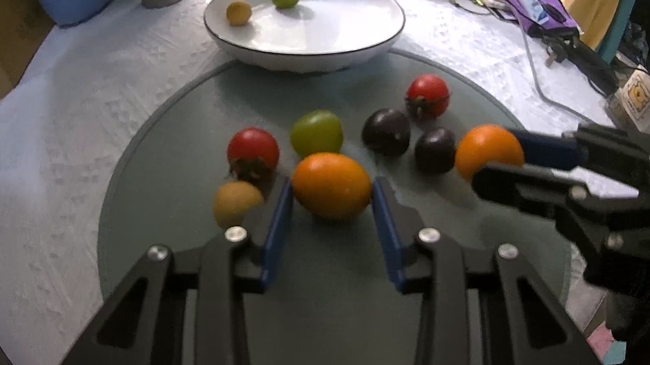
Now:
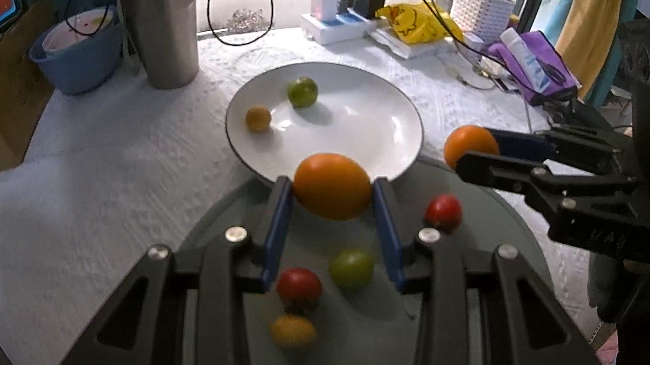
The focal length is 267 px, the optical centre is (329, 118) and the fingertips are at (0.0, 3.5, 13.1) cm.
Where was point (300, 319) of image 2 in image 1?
[245, 184]
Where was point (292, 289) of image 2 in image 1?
[242, 148]
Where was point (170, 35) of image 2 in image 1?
out of view
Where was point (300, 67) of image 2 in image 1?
out of view
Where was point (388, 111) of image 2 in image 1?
[371, 10]
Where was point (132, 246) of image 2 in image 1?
[100, 132]
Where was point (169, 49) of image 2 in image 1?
out of view
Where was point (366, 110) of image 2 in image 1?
[349, 11]
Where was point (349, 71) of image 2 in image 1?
out of view
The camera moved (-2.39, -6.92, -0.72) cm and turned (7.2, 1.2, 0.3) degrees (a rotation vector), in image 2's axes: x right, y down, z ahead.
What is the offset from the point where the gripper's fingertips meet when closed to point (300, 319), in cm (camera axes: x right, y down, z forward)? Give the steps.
Same point in image 1: (245, 184)
Lens distortion: too large to triangulate
Depth by eye ≈ 11.9 cm
Right of the camera ≈ -1.7 cm
Down from the camera ≈ 11.4 cm
Offset = (right, down, depth) - fingertips = (-1.7, 11.4, 11.9) - (0.0, 3.5, 13.1) = (-1.7, 7.9, -1.2) cm
Between the fingers? no
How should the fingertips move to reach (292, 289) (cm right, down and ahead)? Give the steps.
Same point in image 1: (242, 148)
Lens distortion: too large to triangulate
Depth by eye ≈ 12.9 cm
Right of the camera ≈ -2.1 cm
Down from the camera ≈ 9.8 cm
Offset = (right, down, depth) - fingertips = (-2.1, 9.8, 12.9) - (0.0, 3.5, 13.1) = (-2.1, 6.3, -0.2) cm
Between the fingers? no
